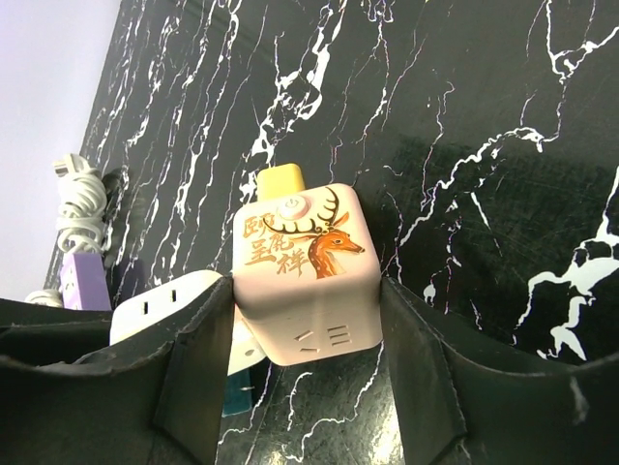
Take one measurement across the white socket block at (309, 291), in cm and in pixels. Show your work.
True span ≈ 7.3 cm
Edges: (288, 196), (325, 357)
Span in the image = √((325 − 288)² + (357 − 196)²) = 165 px
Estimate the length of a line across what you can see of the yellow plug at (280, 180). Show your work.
True span ≈ 2.4 cm
Edges: (257, 186), (302, 176)
Span in the image = √((302 − 257)² + (186 − 176)²) = 46 px
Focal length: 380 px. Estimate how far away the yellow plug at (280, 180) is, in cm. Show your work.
Distance from the camera = focal length × true span ÷ span in the image = 380 × 2.4 ÷ 46 = 19.8 cm
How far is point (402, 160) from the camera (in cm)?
20.1
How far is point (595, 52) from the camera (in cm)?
14.8
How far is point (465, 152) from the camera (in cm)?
17.8
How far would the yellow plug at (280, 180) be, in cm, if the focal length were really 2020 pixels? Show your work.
Distance from the camera = focal length × true span ÷ span in the image = 2020 × 2.4 ÷ 46 = 105.4 cm
